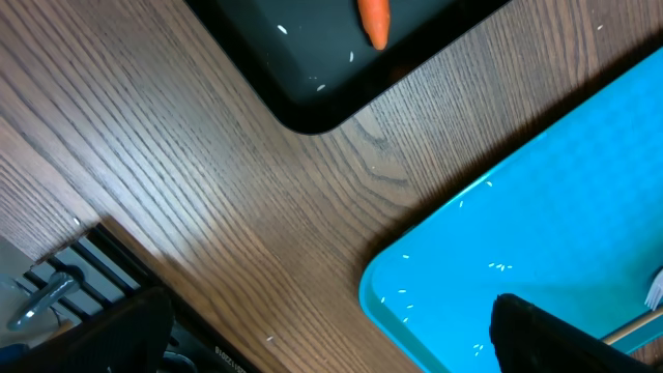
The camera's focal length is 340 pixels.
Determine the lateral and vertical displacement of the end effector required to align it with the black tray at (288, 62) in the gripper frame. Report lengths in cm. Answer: 2.7 cm to the left, 5.0 cm up
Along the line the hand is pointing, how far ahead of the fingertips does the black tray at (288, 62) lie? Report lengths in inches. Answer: Roughly 5.9 in
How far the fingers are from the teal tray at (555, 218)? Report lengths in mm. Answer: Roughly 274 mm
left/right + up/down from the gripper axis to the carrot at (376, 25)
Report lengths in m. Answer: 0.026 m to the right, 0.071 m up
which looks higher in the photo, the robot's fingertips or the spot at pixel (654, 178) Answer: The spot at pixel (654, 178)
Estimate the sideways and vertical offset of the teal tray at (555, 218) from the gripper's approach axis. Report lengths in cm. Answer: 19.3 cm to the right, 7.8 cm down
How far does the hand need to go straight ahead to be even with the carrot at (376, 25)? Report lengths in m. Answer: Roughly 0.145 m
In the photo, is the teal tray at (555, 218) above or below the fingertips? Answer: Above
